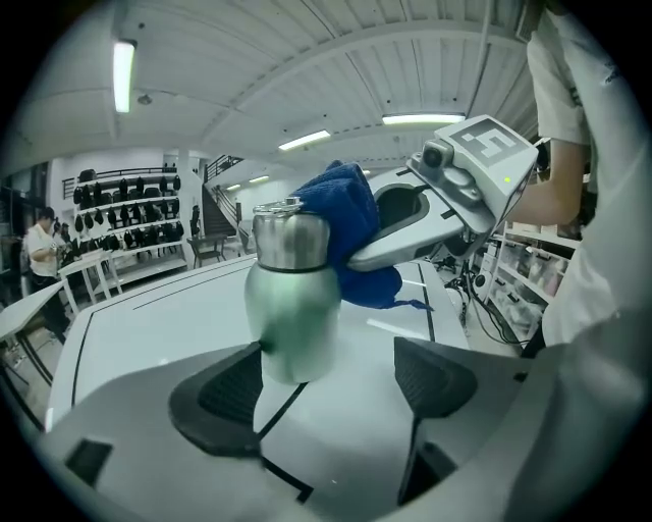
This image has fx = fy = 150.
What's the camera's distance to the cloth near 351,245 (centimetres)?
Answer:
Depth: 12.3 centimetres.
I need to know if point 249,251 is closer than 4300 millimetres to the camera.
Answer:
yep
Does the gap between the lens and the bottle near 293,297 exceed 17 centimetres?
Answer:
nope
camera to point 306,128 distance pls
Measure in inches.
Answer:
99.6 inches from the camera.
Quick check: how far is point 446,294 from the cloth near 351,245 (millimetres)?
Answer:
roughly 266 millimetres
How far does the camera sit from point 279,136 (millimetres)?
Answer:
2742 millimetres or so.
